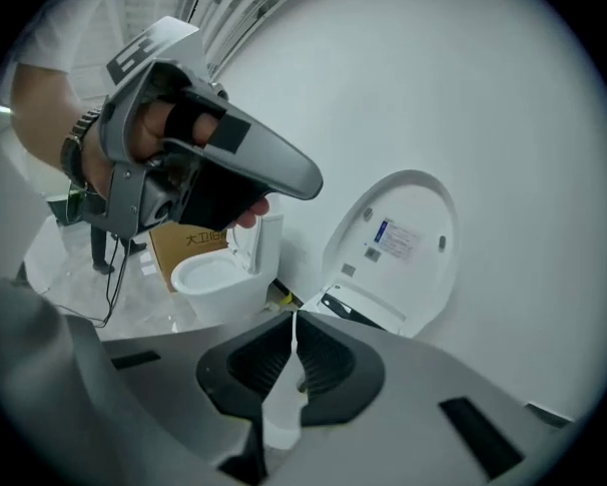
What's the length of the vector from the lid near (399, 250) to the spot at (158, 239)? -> about 131.8 cm
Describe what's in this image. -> A fisheye view past a gripper's black jaws shows a raised white toilet lid against a white wall, a person's arm holding a grey gripper device, and another white toilet beside a cardboard box.
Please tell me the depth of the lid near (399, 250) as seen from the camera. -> about 47.7 cm
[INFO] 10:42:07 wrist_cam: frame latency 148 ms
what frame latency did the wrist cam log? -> The wrist cam logged a frame latency of 148 ms.
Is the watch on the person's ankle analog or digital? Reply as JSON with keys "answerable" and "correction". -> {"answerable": false, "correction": "The watch is on the person's wrist, not the ankle."}
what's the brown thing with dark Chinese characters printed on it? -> It's a cardboard box.
